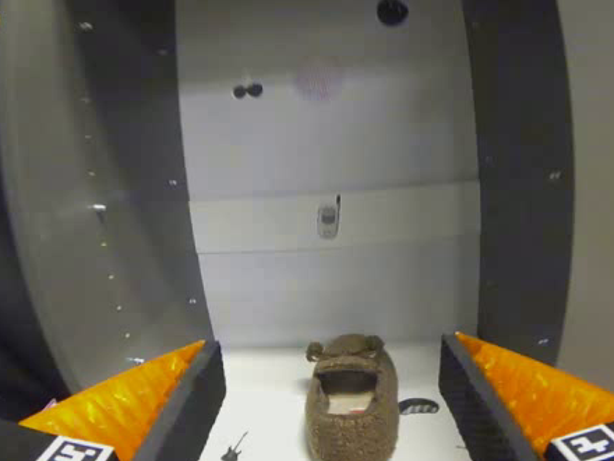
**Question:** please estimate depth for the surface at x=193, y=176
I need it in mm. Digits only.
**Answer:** 530

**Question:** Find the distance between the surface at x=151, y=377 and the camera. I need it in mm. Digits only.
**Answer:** 132

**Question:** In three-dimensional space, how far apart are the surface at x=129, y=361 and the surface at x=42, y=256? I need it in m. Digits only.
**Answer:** 0.14

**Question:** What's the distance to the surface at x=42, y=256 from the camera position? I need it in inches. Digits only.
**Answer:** 10

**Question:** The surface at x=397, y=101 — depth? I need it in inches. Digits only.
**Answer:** 19

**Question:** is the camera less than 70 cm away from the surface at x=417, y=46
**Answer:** Yes

